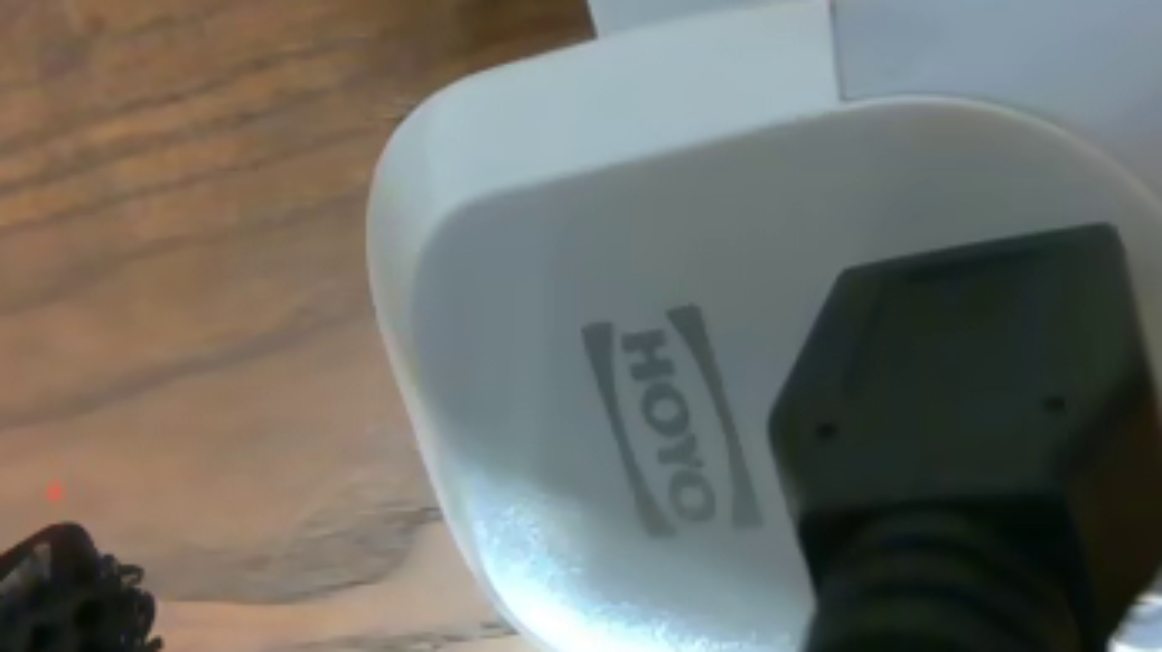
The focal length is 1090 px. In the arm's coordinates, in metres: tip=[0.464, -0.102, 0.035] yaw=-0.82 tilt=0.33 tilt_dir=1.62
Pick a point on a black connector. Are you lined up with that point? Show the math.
Black connector: pixel (972, 441)
Where the gripper would land: (619, 579)
Error right in the picture: about 0.026 m
Error up in the picture: about 0.036 m
Picture right, in the arm's axes = (cos(yaw), sin(yaw)) = (cos(-0.82), sin(-0.82)) = (0.682, -0.731)
Picture up, in the arm's axes = (-sin(yaw), cos(yaw)) = (0.731, 0.682)
Move = error right * picture right + error up * picture up = 0.026 * (0.682, -0.731) + 0.036 * (0.731, 0.682) = (0.044, 0.006) m
Target = tip + move = (0.464, -0.102) + (0.044, 0.006) = (0.508, -0.096) m
Distance to move = sqrt(0.044^2 + 0.006^2) = 0.044 m
Lined up (within 0.02 m)? 0.044 >= 0.02, so no
